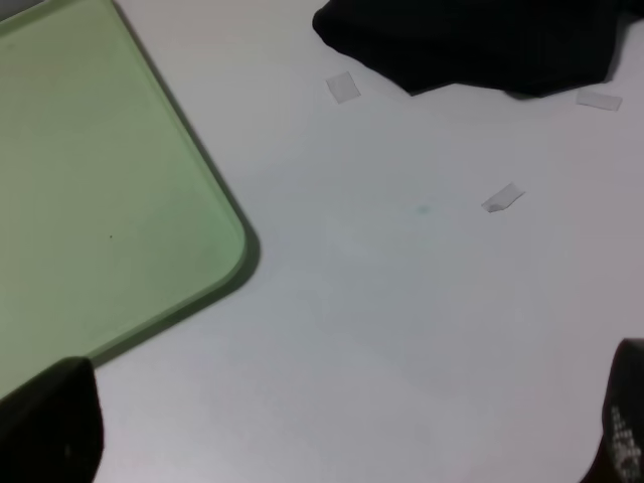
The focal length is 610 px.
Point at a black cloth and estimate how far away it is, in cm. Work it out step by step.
Position in the image: (533, 47)
Opposite edges: (334, 48), (614, 48)
Size in pixels = 614 - 334 = 280 px
True size ~ 20.4 cm
Depth = focal length * true size / size in pixels = 610 * 20.4 / 280 = 44.4 cm
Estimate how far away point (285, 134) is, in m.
0.458
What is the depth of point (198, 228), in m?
0.423
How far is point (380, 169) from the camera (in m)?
0.429
